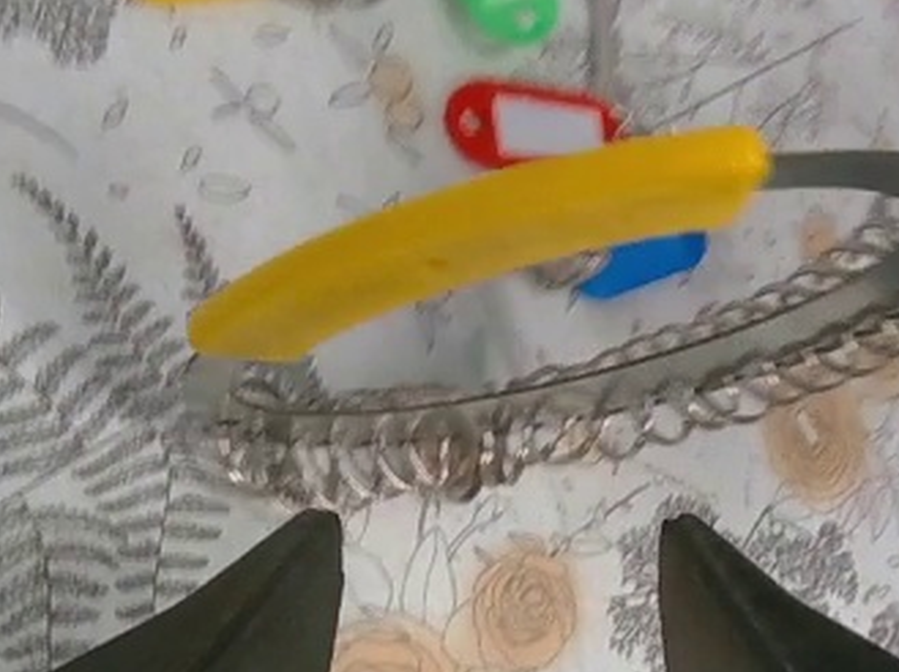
**Looking down the gripper's axis, how far ahead of the tips is the keys @ (528, 121)?**
around 12.7 centimeters

**How far across, left or right, is the keys @ (528, 121) from the jaws?**
right 0.6 centimeters

